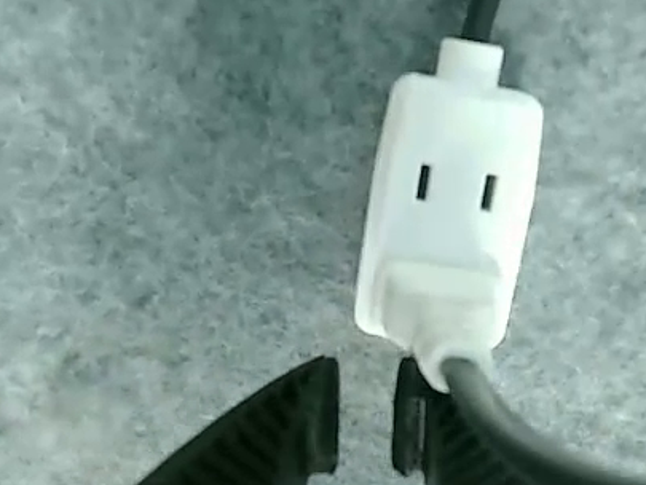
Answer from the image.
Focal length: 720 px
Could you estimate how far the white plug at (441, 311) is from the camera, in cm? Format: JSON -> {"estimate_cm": 11.4}
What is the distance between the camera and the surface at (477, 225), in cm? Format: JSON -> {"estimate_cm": 12.7}
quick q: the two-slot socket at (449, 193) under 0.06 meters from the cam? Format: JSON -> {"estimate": false}
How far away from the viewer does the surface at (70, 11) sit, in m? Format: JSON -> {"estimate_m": 0.145}
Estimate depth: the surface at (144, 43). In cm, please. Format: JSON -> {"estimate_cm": 14.5}
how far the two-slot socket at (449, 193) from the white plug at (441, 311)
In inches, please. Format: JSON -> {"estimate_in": 0.9}
